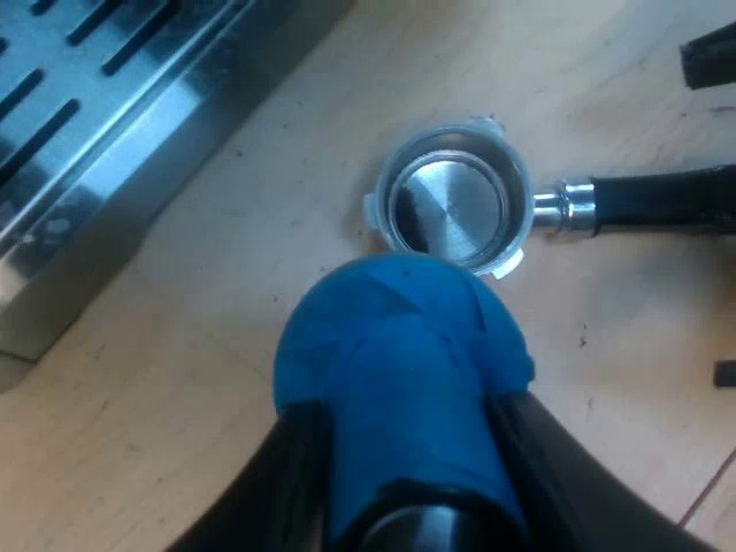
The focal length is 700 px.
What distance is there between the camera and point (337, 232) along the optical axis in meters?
0.294

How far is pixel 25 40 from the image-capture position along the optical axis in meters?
0.232

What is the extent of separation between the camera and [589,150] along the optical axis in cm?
31.0

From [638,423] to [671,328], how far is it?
1.73 inches

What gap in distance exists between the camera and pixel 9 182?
0.226 m

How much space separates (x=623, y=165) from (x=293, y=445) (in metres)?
0.257

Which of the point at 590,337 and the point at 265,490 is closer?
the point at 265,490

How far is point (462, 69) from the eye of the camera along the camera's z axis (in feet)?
1.011

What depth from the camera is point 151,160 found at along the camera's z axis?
240mm

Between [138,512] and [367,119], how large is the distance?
0.607ft

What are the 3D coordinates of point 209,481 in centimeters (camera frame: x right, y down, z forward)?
(-6.6, 7.4, 27.7)

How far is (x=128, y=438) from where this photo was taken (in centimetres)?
27.5

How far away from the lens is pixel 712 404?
30.3cm

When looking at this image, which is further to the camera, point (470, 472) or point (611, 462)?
point (611, 462)

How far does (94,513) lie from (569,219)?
0.219 metres

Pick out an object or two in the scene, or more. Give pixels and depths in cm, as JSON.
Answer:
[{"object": "metal holder", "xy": [451, 207], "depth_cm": 28.0}, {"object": "blue tamper", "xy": [397, 368], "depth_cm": 10.8}]

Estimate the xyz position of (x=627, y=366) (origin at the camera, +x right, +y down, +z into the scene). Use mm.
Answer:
(107, 31, 301)

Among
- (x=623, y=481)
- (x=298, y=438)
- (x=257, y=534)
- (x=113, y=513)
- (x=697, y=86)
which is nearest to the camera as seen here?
(x=257, y=534)
